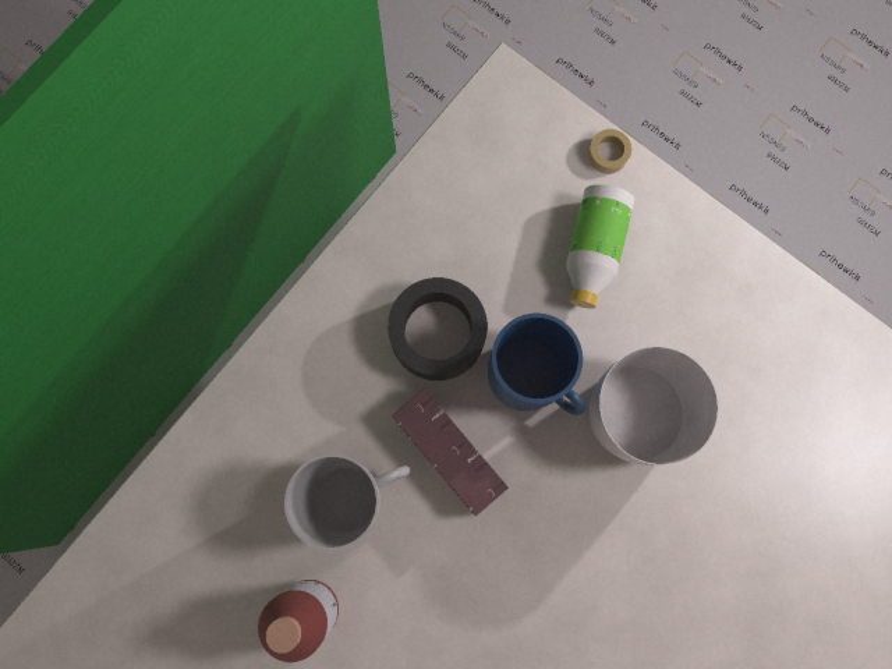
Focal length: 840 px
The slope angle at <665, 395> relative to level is 0 degrees.
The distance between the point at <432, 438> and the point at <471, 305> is 6.0in.
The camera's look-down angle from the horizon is 80 degrees.
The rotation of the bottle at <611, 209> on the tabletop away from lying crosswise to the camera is 75 degrees.
